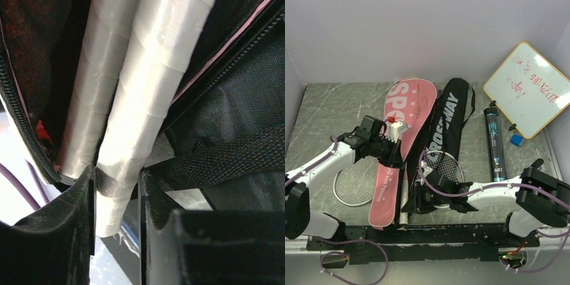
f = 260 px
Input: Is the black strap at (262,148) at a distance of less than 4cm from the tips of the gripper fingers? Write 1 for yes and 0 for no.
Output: 0
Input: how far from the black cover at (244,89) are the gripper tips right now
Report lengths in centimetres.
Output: 7.8cm
